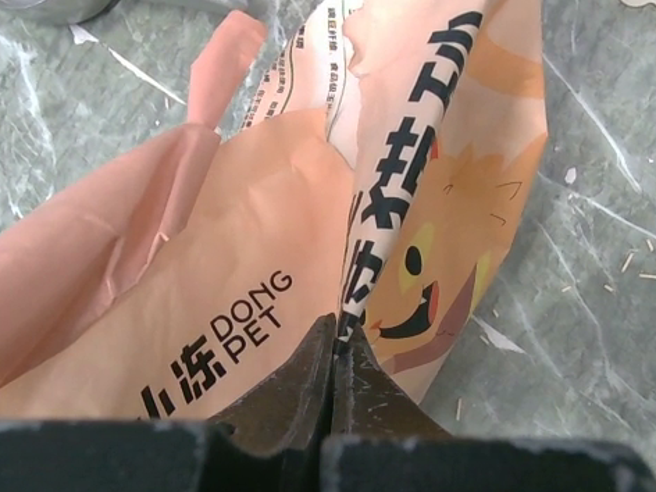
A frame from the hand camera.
viewer distance to the spot at pixel 291,264 = 6.6 inches
distance the spot at pixel 307,181 to the spot at pixel 396,66 = 2.1 inches
depth diff the spot at pixel 594,209 - the spot at pixel 307,181 = 2.9 inches
straight-line distance the spot at pixel 576,348 to the spot at pixel 309,306 = 6.0 inches
the spot at pixel 309,306 distance from lens = 6.5 inches
the spot at pixel 291,264 ↔ the spot at pixel 594,209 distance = 6.6 inches
